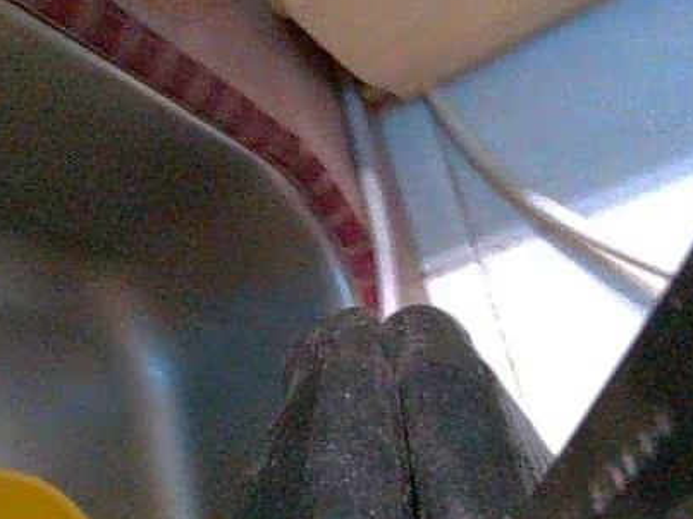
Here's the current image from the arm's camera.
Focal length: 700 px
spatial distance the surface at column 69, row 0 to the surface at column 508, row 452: 9 inches
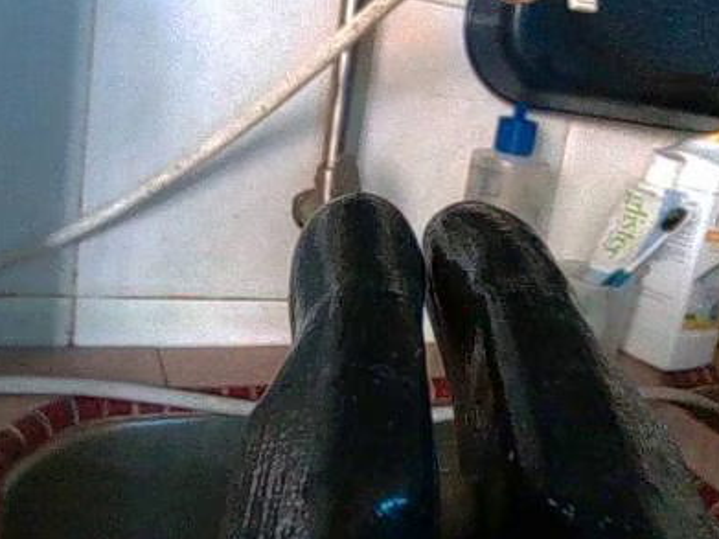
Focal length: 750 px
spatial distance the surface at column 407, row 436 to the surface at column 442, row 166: 21 inches
